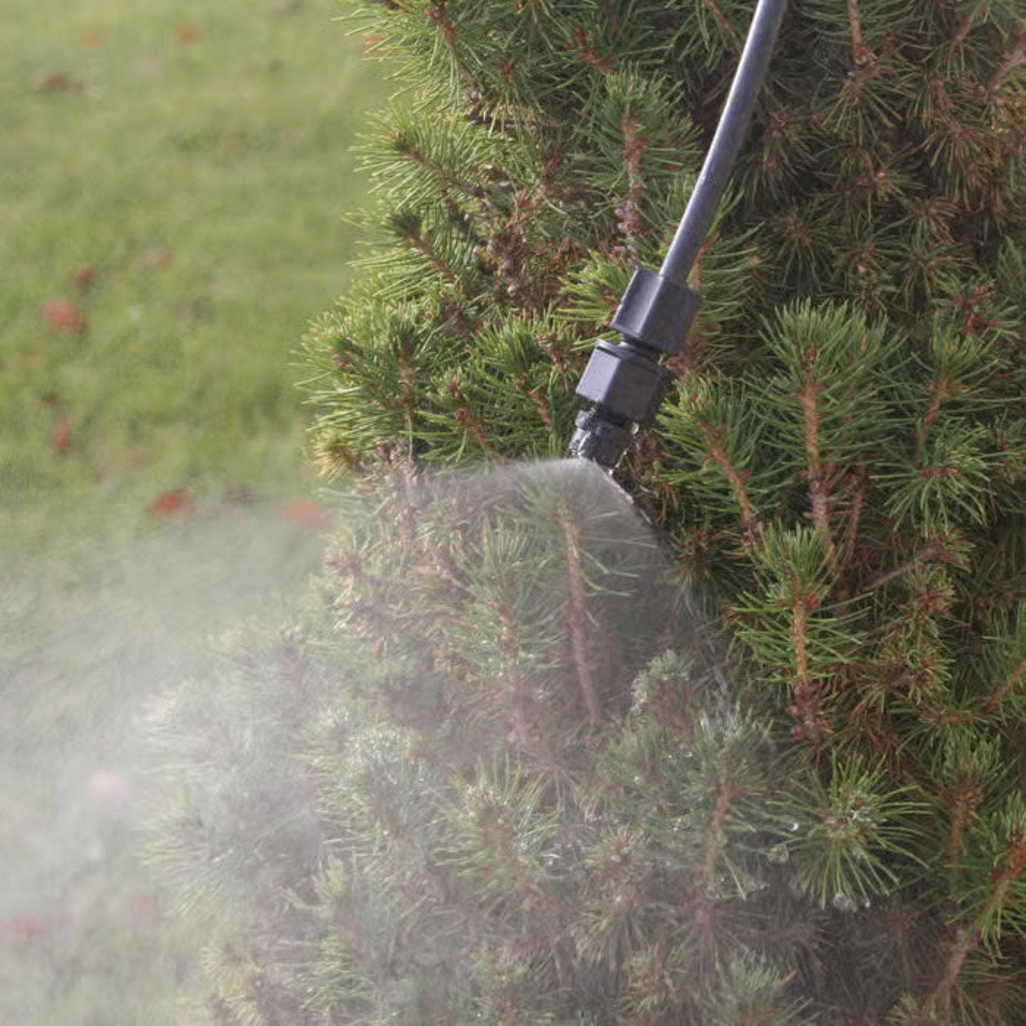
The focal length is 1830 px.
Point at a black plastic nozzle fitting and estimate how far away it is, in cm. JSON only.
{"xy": [632, 367], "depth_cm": 56.8}
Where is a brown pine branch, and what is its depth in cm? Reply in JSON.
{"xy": [581, 623], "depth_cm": 63.2}
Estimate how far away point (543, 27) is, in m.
0.638
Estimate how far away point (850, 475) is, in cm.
62.0
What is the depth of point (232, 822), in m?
0.749
